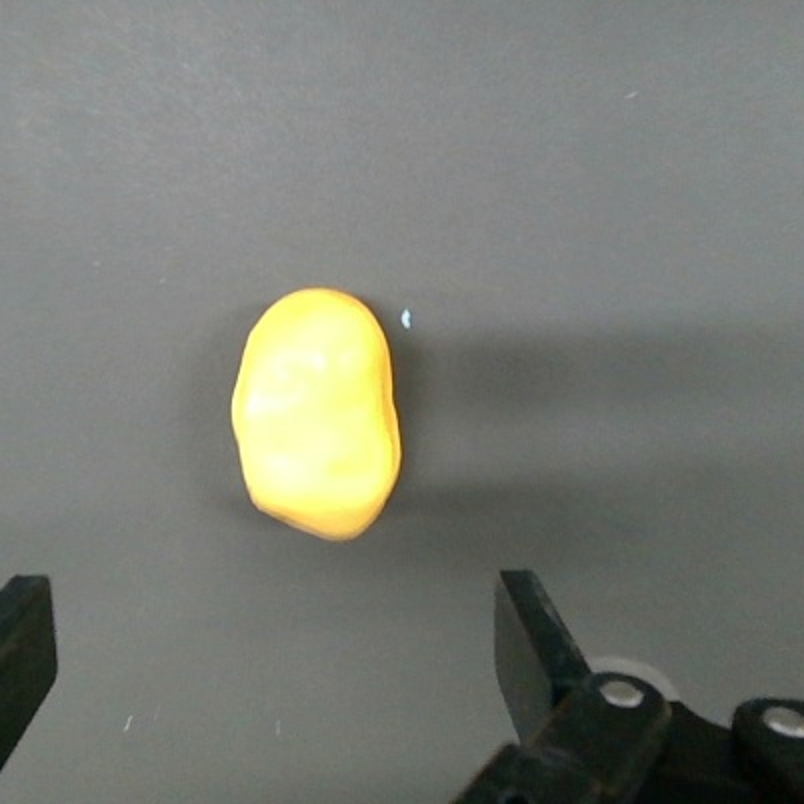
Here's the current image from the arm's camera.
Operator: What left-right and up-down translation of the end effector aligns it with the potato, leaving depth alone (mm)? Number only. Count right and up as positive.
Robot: 6, 24
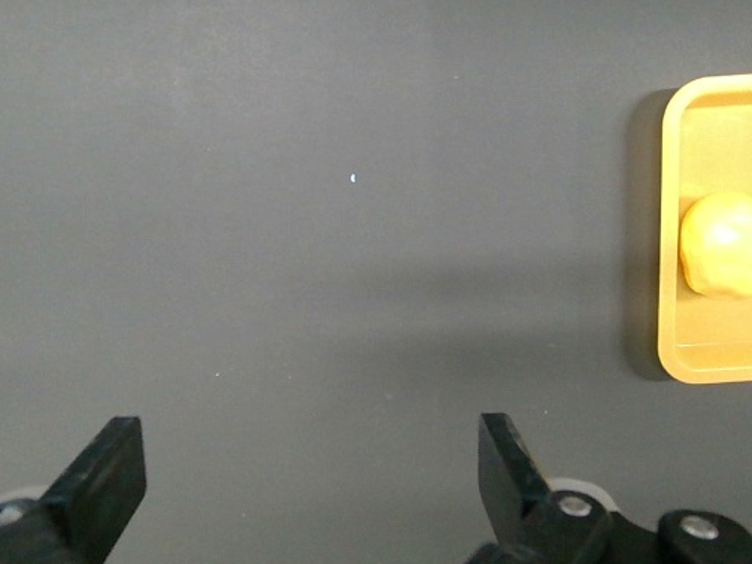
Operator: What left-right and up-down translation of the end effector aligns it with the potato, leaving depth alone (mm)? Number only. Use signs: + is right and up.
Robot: 311, 27
